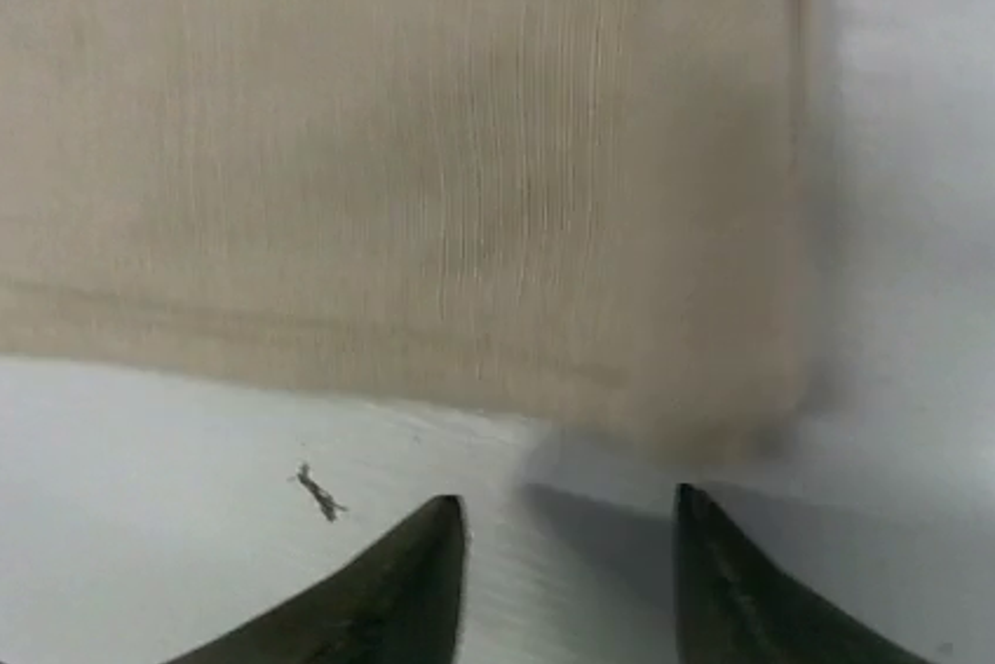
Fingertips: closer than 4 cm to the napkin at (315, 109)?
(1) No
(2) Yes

(1) No

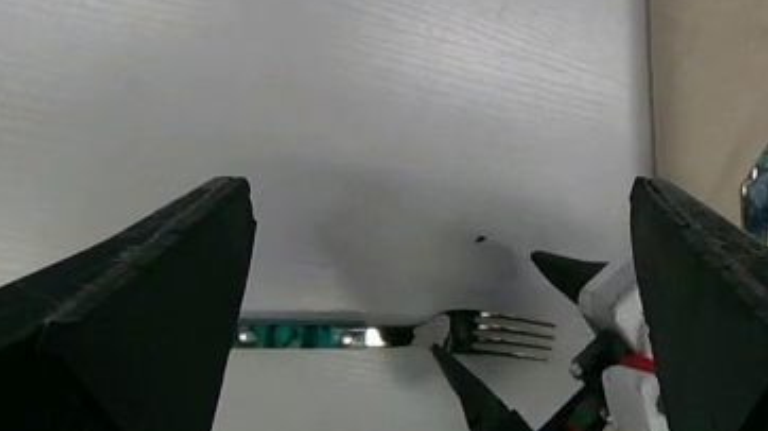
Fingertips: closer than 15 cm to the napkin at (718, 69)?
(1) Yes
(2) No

(2) No

